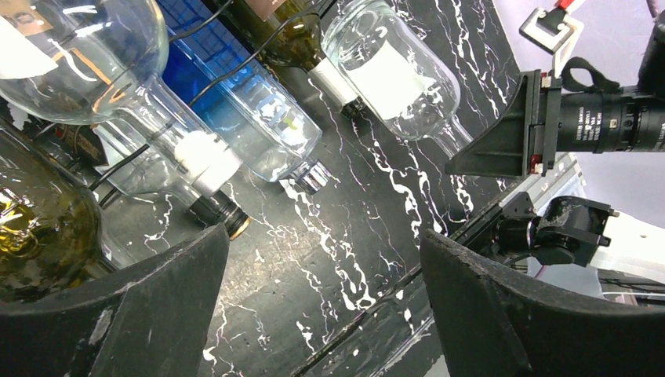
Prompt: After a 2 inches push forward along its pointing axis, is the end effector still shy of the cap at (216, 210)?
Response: Yes

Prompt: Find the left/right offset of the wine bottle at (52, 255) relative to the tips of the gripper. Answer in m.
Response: My estimate is 0.126 meters left.

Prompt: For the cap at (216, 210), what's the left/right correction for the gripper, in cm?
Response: 9.2 centimeters left, approximately.

